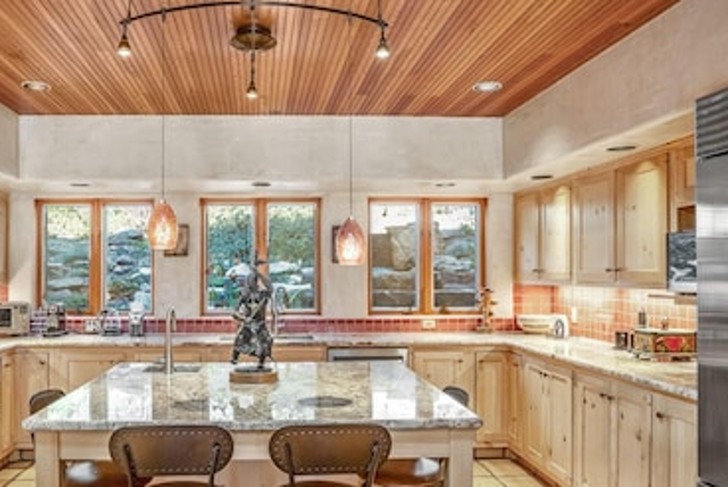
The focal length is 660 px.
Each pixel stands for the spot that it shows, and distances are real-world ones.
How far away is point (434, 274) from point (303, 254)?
1238 millimetres

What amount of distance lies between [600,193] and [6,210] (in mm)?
4868

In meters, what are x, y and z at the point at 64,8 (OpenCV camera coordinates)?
(-1.42, -1.11, 3.03)

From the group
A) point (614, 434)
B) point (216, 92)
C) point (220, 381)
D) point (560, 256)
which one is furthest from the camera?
point (560, 256)

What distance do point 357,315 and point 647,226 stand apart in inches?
106

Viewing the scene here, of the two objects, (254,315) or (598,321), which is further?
(598,321)

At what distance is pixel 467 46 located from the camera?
3.87m

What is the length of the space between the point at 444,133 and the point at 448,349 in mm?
1766

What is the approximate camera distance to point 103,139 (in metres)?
5.13

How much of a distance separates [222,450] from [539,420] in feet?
10.8

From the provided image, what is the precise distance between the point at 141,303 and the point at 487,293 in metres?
3.19

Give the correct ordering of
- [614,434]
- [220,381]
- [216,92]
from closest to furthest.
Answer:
[220,381] → [614,434] → [216,92]

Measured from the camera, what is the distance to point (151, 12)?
3091 mm

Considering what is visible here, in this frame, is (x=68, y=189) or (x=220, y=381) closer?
(x=220, y=381)

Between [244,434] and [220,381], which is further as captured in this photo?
[220,381]

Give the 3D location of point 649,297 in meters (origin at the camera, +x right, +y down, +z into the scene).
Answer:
(1.95, 0.39, 4.92)

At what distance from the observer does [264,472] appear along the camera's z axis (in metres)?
3.00

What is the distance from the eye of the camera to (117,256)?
5.93m

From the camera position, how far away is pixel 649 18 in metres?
3.58

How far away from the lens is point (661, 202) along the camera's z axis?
414 cm

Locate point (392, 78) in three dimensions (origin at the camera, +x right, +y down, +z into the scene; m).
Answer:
(0.16, -1.07, 4.44)

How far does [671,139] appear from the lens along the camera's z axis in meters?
4.04

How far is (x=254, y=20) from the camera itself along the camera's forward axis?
327 cm
